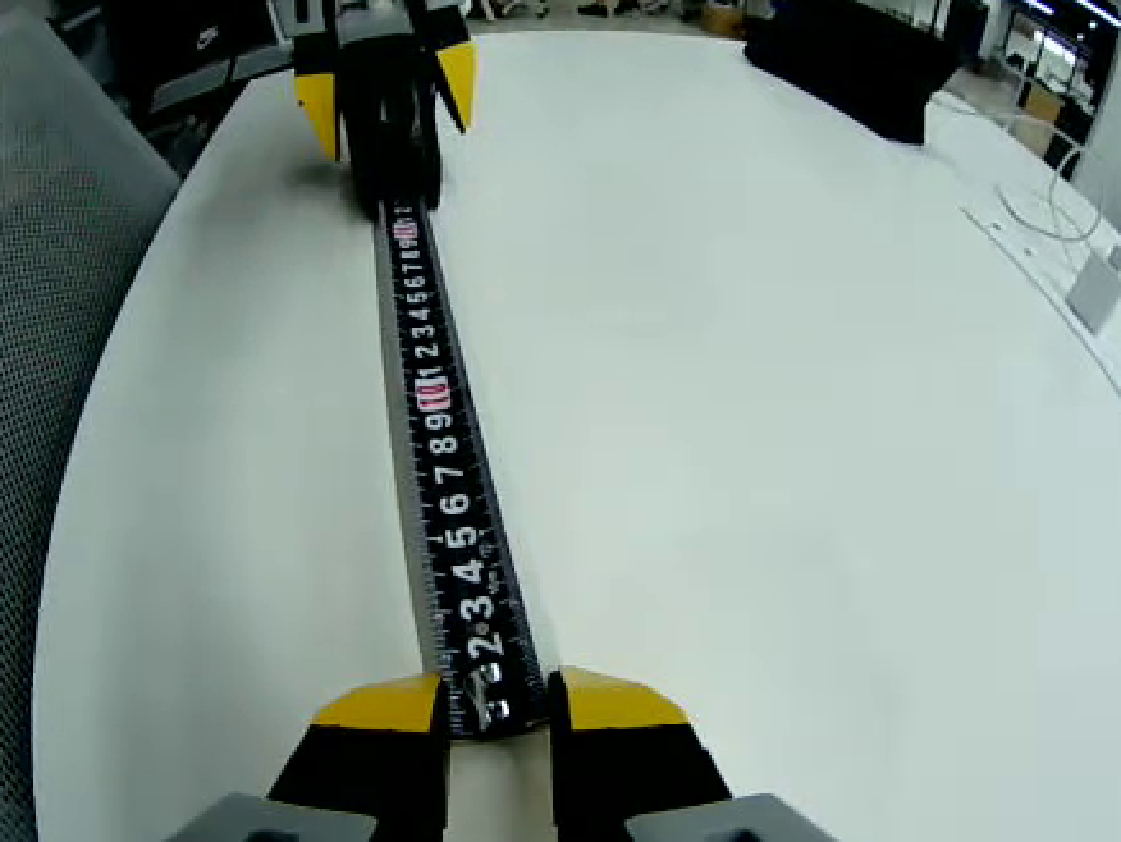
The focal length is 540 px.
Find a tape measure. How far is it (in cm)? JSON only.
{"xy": [459, 561], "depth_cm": 13.5}
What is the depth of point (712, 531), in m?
0.15
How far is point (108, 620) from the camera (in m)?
0.14
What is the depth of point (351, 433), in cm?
17.7
